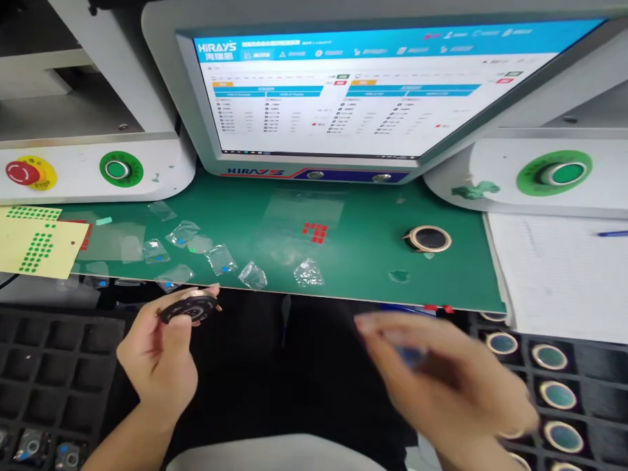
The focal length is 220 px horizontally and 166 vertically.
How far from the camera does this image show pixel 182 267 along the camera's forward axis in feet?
0.846

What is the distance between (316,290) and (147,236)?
24.9 centimetres

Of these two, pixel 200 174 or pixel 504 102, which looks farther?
pixel 200 174

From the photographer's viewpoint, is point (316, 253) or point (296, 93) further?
point (316, 253)

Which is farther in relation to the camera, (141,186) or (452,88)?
(141,186)

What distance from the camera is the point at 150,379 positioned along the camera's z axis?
12.5cm

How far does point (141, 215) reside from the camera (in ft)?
0.872

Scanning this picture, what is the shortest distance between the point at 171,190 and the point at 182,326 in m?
0.236

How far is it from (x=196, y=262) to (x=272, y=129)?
224 millimetres

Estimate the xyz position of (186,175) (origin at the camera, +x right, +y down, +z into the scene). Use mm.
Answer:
(-174, -115, 273)

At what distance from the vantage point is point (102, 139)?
0.192 metres

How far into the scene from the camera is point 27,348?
24.2cm

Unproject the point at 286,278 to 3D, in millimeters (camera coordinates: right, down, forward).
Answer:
(-35, 73, 288)

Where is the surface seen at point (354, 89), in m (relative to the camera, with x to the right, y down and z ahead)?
(0.027, -0.146, 0.188)

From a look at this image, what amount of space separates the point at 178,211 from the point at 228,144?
140mm

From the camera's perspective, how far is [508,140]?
311 mm

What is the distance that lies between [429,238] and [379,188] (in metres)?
0.105

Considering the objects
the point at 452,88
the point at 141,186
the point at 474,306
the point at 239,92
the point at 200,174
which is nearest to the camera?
the point at 239,92

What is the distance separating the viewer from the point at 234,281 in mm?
273

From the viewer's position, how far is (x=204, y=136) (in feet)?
0.698

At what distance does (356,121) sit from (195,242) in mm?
249

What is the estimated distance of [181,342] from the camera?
0.449 ft

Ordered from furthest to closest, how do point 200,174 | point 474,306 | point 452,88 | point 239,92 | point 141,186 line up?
point 474,306 > point 200,174 > point 141,186 > point 452,88 > point 239,92
